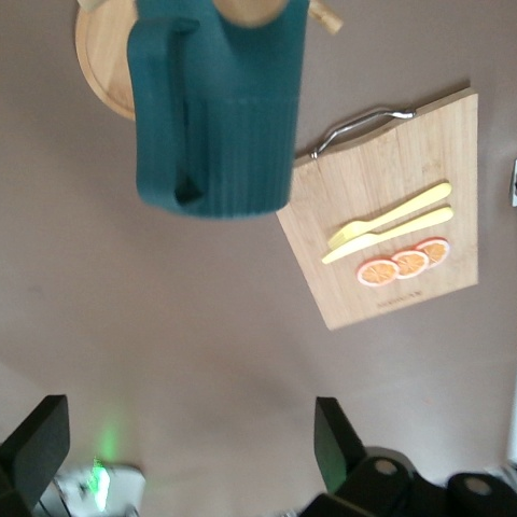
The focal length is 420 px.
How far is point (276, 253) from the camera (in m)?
0.585
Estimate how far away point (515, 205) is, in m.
0.548
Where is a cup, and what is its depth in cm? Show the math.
Pixel: (220, 119)
Opposite edges: (135, 109), (297, 109)
Span in pixels = 297 - 135 = 162 px
True span ≈ 7.3 cm
Depth = focal length * true span / span in pixels = 420 * 7.3 / 162 = 18.9 cm
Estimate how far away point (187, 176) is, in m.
0.184
